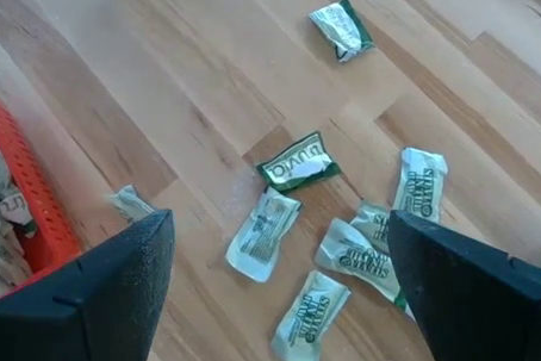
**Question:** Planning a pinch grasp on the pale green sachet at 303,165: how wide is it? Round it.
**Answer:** 3 centimeters

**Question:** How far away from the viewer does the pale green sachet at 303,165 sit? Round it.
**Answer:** 27 centimeters

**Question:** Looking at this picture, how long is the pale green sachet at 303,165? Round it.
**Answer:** 5 centimeters

